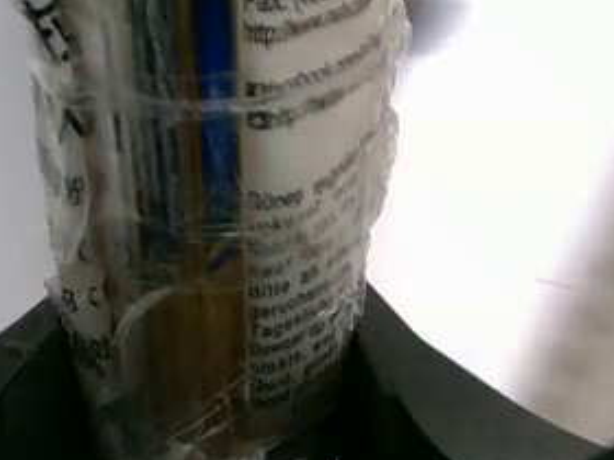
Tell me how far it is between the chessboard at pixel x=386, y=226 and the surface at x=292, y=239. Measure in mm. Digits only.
No chessboard visible.
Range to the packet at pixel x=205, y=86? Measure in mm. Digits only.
75
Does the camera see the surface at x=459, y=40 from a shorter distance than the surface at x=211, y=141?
Nope.
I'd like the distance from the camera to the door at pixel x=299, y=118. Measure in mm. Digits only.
Not in the image.
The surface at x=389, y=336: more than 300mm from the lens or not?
Nope.
